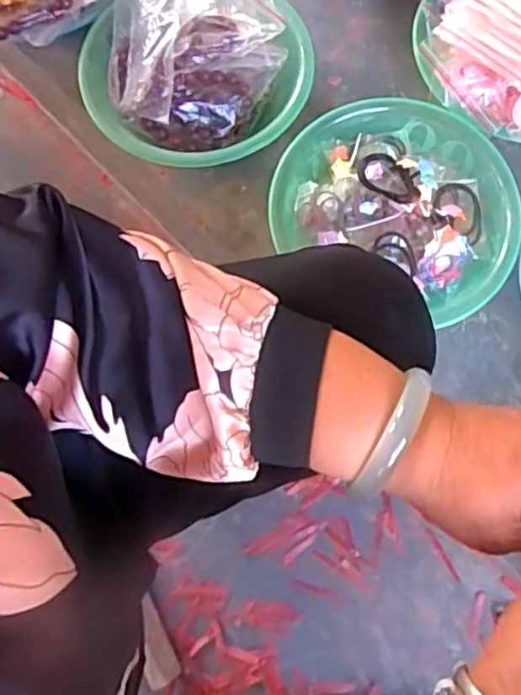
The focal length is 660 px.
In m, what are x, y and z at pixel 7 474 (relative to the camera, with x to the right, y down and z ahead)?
(-0.097, 0.045, 0.285)

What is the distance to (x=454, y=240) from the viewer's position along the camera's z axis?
605 millimetres

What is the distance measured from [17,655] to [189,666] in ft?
1.861

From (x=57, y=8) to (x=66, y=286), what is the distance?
504 millimetres

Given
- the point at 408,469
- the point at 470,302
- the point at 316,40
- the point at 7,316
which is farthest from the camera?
the point at 316,40

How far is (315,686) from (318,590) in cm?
8.9

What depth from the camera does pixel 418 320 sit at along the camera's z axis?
42.2 centimetres

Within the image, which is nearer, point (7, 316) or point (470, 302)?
point (7, 316)

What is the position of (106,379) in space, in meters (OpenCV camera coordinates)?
(-0.071, 0.010, 0.336)

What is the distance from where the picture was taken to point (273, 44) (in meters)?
0.667

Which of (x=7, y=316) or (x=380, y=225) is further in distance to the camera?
(x=380, y=225)

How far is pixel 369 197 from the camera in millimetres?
648

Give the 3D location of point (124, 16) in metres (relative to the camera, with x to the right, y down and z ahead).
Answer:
(-0.146, -0.367, 0.688)

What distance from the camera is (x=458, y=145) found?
0.635m

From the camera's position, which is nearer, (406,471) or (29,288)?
(29,288)

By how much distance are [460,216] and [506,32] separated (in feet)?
0.588

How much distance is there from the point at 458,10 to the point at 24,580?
1.943ft

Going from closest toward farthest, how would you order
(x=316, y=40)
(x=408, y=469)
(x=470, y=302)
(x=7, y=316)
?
(x=7, y=316) → (x=408, y=469) → (x=470, y=302) → (x=316, y=40)

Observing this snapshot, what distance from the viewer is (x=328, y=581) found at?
78.9 cm

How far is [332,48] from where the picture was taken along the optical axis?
0.733m

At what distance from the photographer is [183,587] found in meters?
0.797

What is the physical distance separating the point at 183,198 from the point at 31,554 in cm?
49.5

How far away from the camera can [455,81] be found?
623 millimetres
